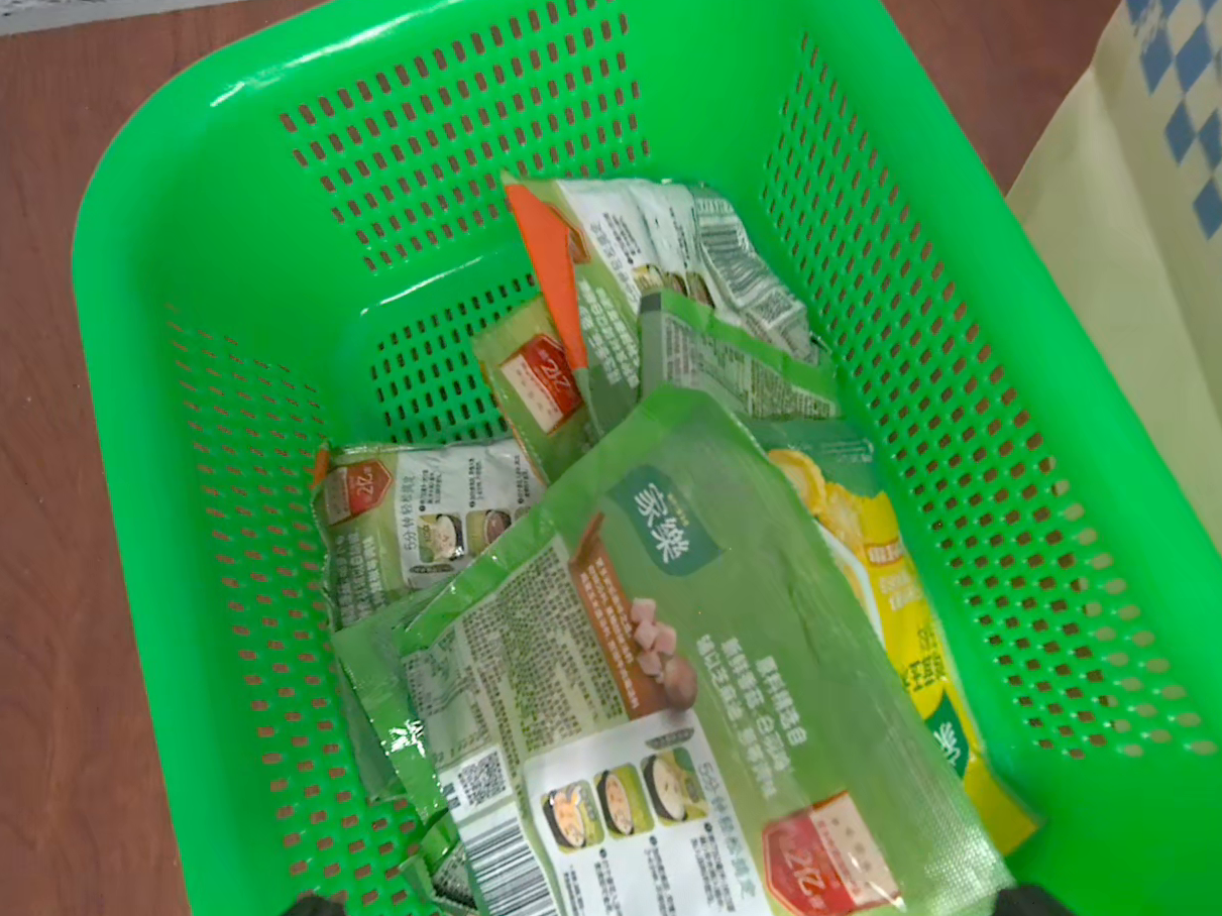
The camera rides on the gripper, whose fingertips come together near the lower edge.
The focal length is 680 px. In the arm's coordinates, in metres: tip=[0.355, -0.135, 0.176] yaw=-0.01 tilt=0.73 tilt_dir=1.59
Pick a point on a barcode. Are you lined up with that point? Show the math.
Barcode: pixel (501, 875)
Where the gripper would land if lowered straight down: (686, 825)
Error right in the image ~ -0.055 m
Error up in the image ~ -0.016 m
Image right, in the arm's axes = (cos(yaw), sin(yaw)) = (cos(-0.01), sin(-0.01)) = (1.000, -0.010)
Image up, in the arm's axes = (-sin(yaw), cos(yaw)) = (0.010, 1.000)
Move = error right * image right + error up * image up = -0.055 * (1.000, -0.010) + (-0.016) * (0.010, 1.000) = (-0.055, -0.015) m
Goal = tip + move = (0.355, -0.135) + (-0.055, -0.015) = (0.300, -0.150) m
Distance to move = sqrt((-0.055)**2 + (-0.015)**2) = 0.057 m
Lined up (within 0.02 m)? 0.057 >= 0.02, so no
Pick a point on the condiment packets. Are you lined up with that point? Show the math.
Condiment packets: pixel (667, 703)
Where the gripper would land if lowered straight down: (686, 825)
Error right in the image ~ -0.005 m
Error up in the image ~ 0.028 m
Image right, in the arm's axes = (cos(yaw), sin(yaw)) = (cos(-0.01), sin(-0.01)) = (1.000, -0.010)
Image up, in the arm's axes = (-sin(yaw), cos(yaw)) = (0.010, 1.000)
Move = error right * image right + error up * image up = -0.005 * (1.000, -0.010) + 0.028 * (0.010, 1.000) = (-0.005, 0.028) m
Goal = tip + move = (0.355, -0.135) + (-0.005, 0.028) = (0.350, -0.107) m
Distance to move = sqrt((-0.005)**2 + 0.028**2) = 0.028 m
Lined up (within 0.02 m)? 0.028 >= 0.02, so no
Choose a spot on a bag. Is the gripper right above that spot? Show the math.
Bag: pixel (1192, 451)
Where the gripper would land if lowered straight down: (686, 825)
Error right in the image ~ 0.146 m
Error up in the image ~ 0.093 m
Image right, in the arm's axes = (cos(yaw), sin(yaw)) = (cos(-0.01), sin(-0.01)) = (1.000, -0.010)
Image up, in the arm's axes = (-sin(yaw), cos(yaw)) = (0.010, 1.000)
Move = error right * image right + error up * image up = 0.146 * (1.000, -0.010) + 0.093 * (0.010, 1.000) = (0.147, 0.092) m
Goal = tip + move = (0.355, -0.135) + (0.147, 0.092) = (0.502, -0.043) m
Distance to move = sqrt(0.147**2 + 0.092**2) = 0.173 m
Lined up (within 0.02 m)? 0.173 >= 0.02, so no
